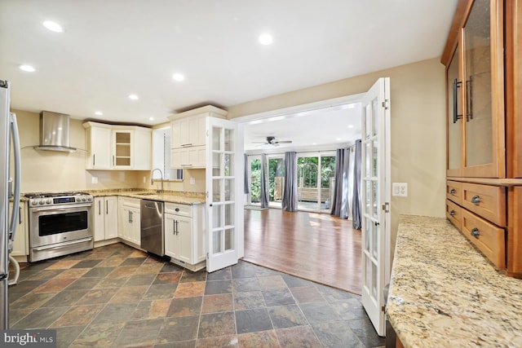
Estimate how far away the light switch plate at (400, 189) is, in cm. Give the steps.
Edge pixels: (392, 189), (407, 189)
Real size ~ 14.4 cm
Size in pixels = 407 - 392 = 15 px
Focal length ~ 210 px
Distance from the camera = focal length * real size / size in pixels = 210 * 14.4 / 15 = 201.6 cm
